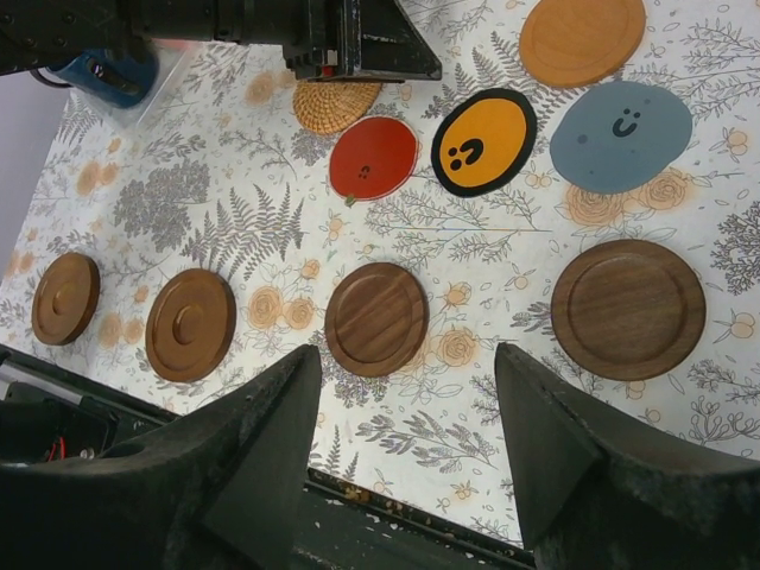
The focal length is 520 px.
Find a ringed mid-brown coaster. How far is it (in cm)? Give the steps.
Position in the image: (626, 297)
Opposite edges: (628, 240), (628, 380)
Size in pixels = 380 - 240 = 140 px
Real size ≈ 8.9 cm
Distance = focal length × real size / size in pixels = 520 × 8.9 / 140 = 33.1 cm
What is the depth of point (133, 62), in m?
0.59
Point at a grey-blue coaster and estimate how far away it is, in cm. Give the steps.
Position in the image: (624, 133)
Opposite edges: (570, 180), (668, 91)
Size in pixels = √((668 - 570)² + (180 - 91)²) = 132 px
Real size ≈ 8.6 cm
Distance = focal length × real size / size in pixels = 520 × 8.6 / 132 = 33.9 cm
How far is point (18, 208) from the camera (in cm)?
75.3
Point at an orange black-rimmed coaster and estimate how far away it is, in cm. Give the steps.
Position in the image: (483, 141)
Opposite edges: (442, 184), (527, 100)
Size in pixels = √((527 - 442)² + (184 - 100)²) = 120 px
Real size ≈ 9.0 cm
Distance = focal length × real size / size in pixels = 520 × 9.0 / 120 = 39.0 cm
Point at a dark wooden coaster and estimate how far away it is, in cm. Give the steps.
Position in the image: (192, 314)
Opposite edges: (172, 380), (209, 272)
Size in pixels = √((209 - 172)² + (380 - 272)²) = 114 px
Real size ≈ 10.6 cm
Distance = focal length × real size / size in pixels = 520 × 10.6 / 114 = 48.4 cm
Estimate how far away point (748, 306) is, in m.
0.29
